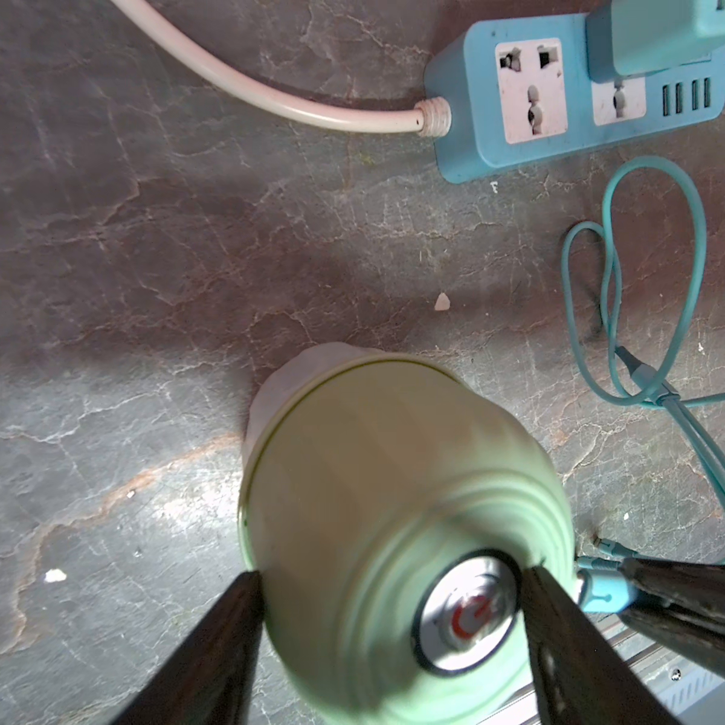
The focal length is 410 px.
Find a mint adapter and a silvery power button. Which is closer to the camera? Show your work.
Mint adapter: pixel (676, 32), depth ~ 14.2 cm
Silvery power button: pixel (466, 618), depth ~ 8.8 cm
Depths: 8.8 < 14.2
Closer: silvery power button
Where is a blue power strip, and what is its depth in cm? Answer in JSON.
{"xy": [470, 163], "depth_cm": 17.0}
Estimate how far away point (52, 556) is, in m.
0.15
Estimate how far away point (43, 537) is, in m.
0.15
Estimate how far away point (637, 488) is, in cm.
29.5
